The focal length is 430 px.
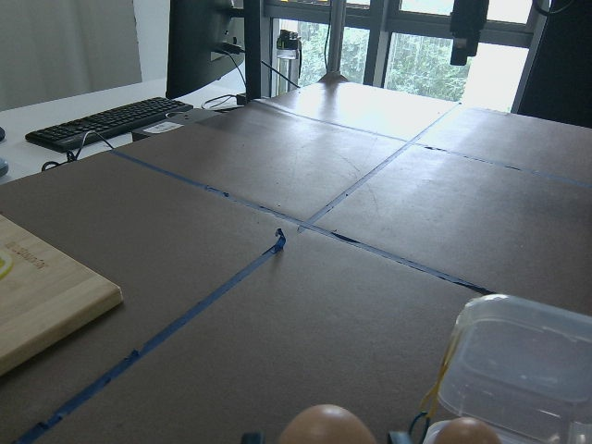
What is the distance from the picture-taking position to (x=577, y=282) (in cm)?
48.4

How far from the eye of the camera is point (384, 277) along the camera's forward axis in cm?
47.0

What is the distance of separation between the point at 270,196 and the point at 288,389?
0.335 meters

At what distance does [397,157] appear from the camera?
782mm

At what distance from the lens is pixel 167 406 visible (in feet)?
1.046

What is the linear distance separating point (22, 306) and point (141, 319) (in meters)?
0.102

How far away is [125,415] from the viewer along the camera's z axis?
1.017ft

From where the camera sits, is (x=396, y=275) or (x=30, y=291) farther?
(x=396, y=275)

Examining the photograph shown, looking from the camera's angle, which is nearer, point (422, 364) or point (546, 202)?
point (422, 364)

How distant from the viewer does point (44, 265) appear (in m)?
0.429

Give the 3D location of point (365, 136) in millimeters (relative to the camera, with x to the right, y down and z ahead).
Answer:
(142, -180, 879)

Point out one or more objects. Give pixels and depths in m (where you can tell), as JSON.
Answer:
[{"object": "lid", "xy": [518, 369]}, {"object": "egg", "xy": [326, 427], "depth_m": 0.169}]

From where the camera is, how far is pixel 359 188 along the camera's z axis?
0.666 m

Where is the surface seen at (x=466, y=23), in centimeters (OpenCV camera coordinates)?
(22.7, -26.8, 57.2)

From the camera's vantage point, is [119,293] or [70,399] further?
[119,293]

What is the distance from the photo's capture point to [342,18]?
1.210m

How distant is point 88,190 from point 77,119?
1.996 feet

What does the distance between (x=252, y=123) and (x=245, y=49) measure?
271 millimetres
